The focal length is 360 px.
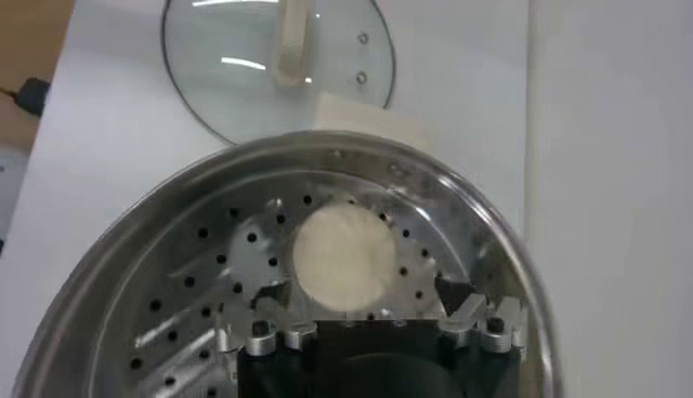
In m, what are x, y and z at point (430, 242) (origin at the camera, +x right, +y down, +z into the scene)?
(0.067, 0.031, 0.295)

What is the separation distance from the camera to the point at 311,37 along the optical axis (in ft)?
1.493

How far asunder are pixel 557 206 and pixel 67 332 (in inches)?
21.54

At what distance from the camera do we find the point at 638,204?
1.704ft

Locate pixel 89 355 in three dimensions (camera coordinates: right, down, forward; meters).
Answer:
(-0.149, 0.086, 0.203)

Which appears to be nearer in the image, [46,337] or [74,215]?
[46,337]

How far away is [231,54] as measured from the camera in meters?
0.424

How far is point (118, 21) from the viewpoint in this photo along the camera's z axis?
39.7cm

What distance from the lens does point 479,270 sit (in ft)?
0.902

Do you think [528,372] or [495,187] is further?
[495,187]

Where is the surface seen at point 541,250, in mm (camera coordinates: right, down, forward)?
(265, 62, 488)

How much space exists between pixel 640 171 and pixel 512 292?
1.461 feet

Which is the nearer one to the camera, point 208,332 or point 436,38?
point 208,332

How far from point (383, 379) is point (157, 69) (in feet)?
1.364

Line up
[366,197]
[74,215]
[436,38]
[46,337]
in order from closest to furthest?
[46,337]
[366,197]
[74,215]
[436,38]

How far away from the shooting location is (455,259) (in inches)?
11.40

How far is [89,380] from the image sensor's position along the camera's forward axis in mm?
205

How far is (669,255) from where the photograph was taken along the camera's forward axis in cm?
51.9

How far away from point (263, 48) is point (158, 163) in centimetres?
18.7

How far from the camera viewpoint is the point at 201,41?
1.373ft

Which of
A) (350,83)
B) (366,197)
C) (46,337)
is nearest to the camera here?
(46,337)

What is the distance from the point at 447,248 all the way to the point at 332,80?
27.1 centimetres

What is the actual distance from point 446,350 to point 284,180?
17.0cm
